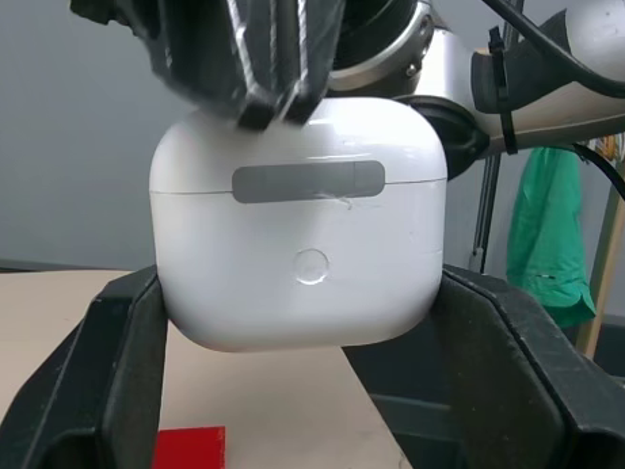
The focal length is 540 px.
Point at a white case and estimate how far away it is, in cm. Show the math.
Location: (266, 266)
Endpoints: (153, 231), (443, 217)
Apparent size = √((443 − 153)² + (231 − 217)²) = 290 px
Physical size ≈ 5.0 cm
Distance from the camera = focal length × physical size / apparent size = 540 × 5.0 / 290 = 9.3 cm
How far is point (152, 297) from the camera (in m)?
0.092
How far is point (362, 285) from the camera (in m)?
0.092
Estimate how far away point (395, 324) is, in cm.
9.4
